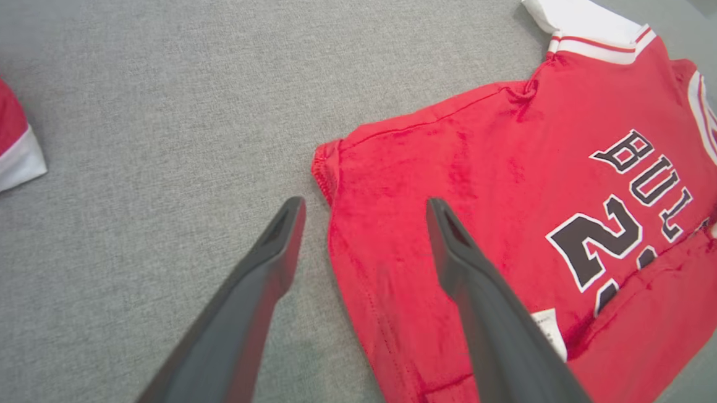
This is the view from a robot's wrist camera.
The nearer to the camera, of the point at [343, 320] and the point at [633, 29], is the point at [343, 320].
The point at [364, 322] lies at roughly 15.5 centimetres from the camera.
The offset in depth of the point at [452, 69] relative to the point at [283, 119] is 4.0 centimetres.
Along the camera's viewing axis, the point at [42, 311] is 13.4 centimetres out.
The point at [407, 133] sits 19.5 centimetres from the camera.
